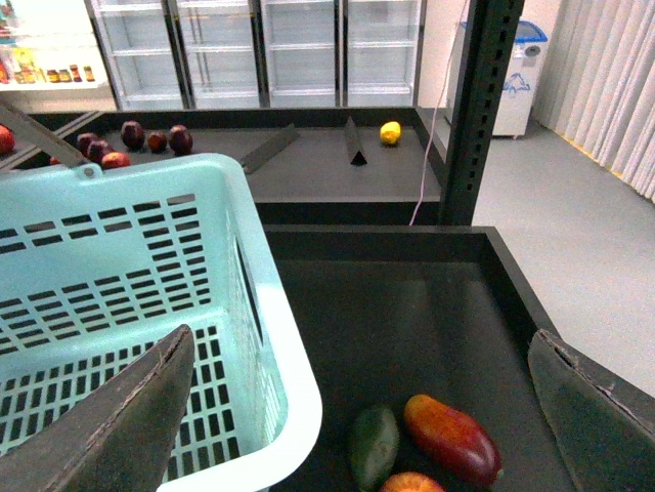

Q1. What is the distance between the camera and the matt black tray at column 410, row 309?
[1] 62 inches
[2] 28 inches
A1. 2

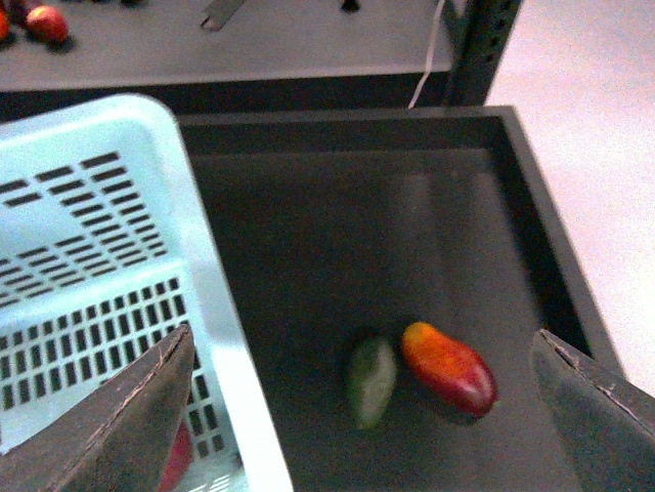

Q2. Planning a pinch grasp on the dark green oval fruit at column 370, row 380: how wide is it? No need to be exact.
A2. 2 inches

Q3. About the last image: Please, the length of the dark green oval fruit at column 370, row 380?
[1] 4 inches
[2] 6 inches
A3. 1

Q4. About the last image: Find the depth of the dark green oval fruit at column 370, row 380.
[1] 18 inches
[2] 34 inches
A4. 1

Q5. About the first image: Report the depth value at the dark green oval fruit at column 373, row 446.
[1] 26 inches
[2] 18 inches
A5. 2

